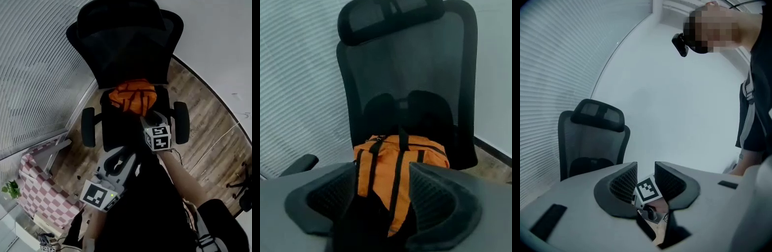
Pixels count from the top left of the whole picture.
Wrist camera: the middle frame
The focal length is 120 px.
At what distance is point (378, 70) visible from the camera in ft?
1.29

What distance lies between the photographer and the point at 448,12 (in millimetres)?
240

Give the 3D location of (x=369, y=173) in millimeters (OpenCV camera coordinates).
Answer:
(-35, 109, 269)

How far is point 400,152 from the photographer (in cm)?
23.7

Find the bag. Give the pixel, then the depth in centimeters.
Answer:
(402, 165), 22.3 centimeters

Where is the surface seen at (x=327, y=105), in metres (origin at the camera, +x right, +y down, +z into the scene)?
(-0.299, -0.100, 0.573)

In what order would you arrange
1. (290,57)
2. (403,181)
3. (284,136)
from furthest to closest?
(284,136) → (290,57) → (403,181)

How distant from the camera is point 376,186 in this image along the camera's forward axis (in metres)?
0.26

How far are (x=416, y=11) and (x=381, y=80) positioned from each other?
254mm

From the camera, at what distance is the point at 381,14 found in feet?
0.98

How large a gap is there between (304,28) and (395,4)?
0.40m

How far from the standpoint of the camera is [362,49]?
39.5cm

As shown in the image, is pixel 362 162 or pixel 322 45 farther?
pixel 322 45

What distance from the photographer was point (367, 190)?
0.28 meters

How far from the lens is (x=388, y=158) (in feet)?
0.82

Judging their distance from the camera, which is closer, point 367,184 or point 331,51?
point 367,184

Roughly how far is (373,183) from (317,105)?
47.8 centimetres

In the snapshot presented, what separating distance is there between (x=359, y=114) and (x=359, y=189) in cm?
27.8
